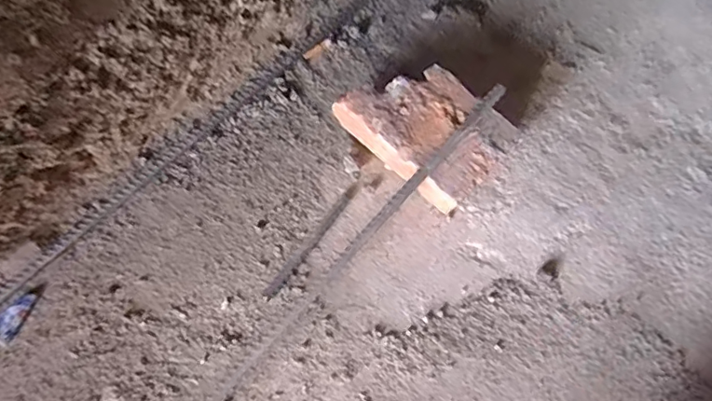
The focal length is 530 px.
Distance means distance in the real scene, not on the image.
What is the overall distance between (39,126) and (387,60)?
1.120 ft

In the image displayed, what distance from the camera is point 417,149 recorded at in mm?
480

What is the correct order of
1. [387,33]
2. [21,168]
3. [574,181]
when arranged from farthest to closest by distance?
1. [387,33]
2. [574,181]
3. [21,168]

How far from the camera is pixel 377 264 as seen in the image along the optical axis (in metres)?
0.496

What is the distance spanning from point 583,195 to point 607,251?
59 mm

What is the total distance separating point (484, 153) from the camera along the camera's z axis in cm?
48.2

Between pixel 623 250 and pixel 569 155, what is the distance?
10.7 centimetres

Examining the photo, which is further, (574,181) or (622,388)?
(574,181)

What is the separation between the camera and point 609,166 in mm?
542

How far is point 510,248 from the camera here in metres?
0.503

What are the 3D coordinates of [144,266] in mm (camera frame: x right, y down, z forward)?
(-192, 60, 480)

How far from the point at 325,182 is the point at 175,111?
16.8 cm

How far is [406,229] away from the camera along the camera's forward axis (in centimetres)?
51.1

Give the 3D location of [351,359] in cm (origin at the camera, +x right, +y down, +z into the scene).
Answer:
(-0.4, 13.9, 46.1)

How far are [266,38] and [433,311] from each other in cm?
32.9

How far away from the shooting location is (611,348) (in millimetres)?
474

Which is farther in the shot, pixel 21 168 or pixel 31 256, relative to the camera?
pixel 31 256

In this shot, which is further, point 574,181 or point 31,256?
point 574,181

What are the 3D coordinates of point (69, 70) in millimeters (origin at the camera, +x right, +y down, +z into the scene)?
(-215, -97, 395)

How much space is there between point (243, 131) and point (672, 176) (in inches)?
17.41

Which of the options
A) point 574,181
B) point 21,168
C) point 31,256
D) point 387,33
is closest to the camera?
point 21,168

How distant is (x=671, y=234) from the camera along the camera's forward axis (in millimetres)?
519

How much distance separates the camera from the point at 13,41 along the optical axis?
0.342 m
